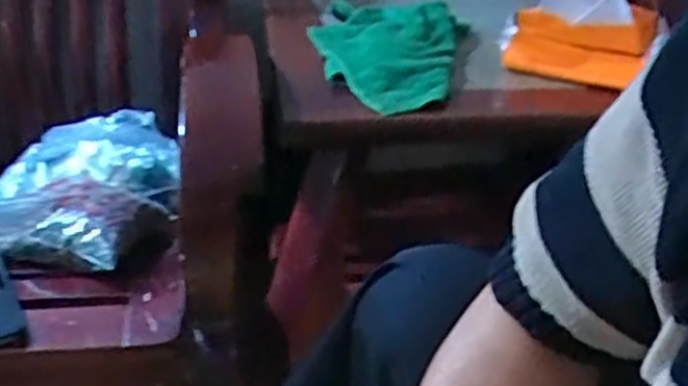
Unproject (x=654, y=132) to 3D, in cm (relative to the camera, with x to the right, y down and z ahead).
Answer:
(11.9, -2.3, 31.6)

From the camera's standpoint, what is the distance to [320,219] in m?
0.80

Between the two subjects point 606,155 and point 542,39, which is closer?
point 606,155

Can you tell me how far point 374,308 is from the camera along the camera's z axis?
536 millimetres

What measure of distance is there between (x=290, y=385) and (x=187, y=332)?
7.34 inches

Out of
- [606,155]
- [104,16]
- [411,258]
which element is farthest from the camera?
[104,16]

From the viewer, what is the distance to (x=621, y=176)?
1.112 feet

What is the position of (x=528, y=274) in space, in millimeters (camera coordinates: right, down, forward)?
(93, 41, 412)

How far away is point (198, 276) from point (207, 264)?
0.042ft

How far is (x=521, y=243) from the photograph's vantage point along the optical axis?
1.370ft

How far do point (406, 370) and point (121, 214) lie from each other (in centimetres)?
42.2

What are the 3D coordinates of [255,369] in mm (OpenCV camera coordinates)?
(-90, 180, 817)

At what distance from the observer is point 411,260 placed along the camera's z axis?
1.771ft

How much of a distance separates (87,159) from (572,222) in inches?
28.69

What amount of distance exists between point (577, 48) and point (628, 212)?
52.3 centimetres

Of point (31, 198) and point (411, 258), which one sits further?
point (31, 198)

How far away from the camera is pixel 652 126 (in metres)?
0.32

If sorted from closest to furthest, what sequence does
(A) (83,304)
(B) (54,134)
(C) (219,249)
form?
(C) (219,249)
(A) (83,304)
(B) (54,134)

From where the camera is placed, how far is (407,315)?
0.54 meters

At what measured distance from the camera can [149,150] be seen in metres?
0.98

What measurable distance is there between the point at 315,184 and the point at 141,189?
27.0cm

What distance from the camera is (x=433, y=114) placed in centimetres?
78.0

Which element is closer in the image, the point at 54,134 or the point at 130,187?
the point at 130,187
